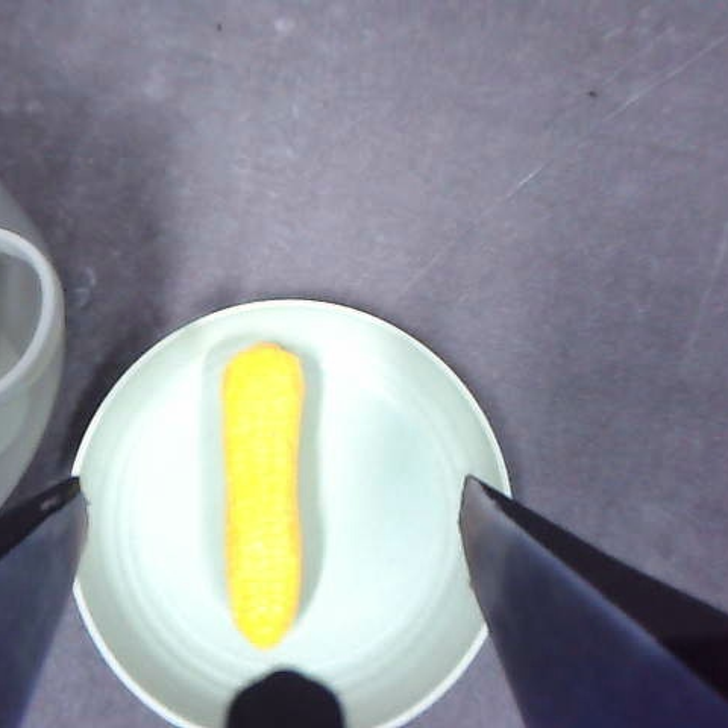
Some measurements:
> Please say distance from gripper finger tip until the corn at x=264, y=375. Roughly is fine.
18 cm
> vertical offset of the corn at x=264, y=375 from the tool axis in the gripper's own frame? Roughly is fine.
down 5 cm
